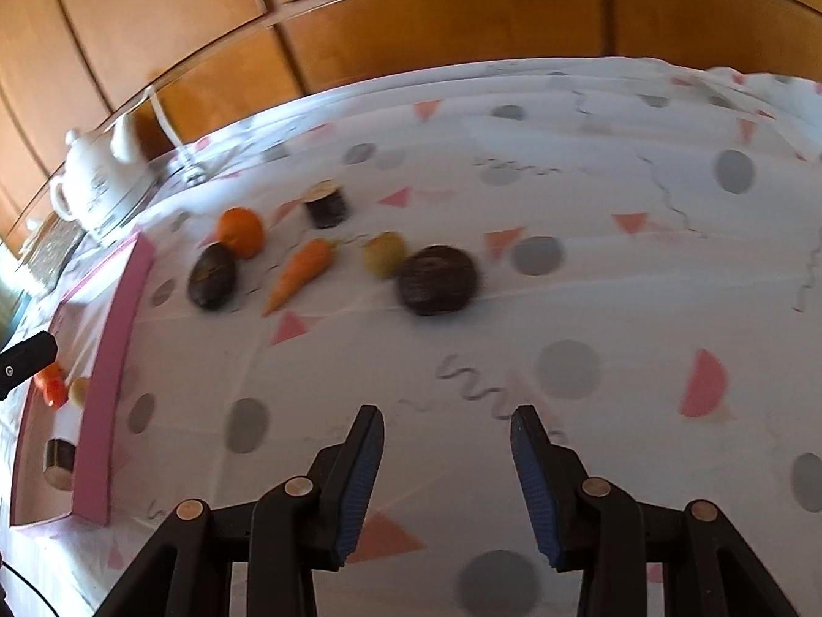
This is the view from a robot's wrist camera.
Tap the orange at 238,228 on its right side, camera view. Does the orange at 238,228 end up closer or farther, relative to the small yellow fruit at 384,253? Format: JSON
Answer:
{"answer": "farther"}
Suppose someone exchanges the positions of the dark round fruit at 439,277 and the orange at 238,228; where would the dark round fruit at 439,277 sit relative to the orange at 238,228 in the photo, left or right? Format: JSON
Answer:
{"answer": "left"}
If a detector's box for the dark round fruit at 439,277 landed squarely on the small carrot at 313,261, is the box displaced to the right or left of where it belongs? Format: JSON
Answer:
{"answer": "left"}
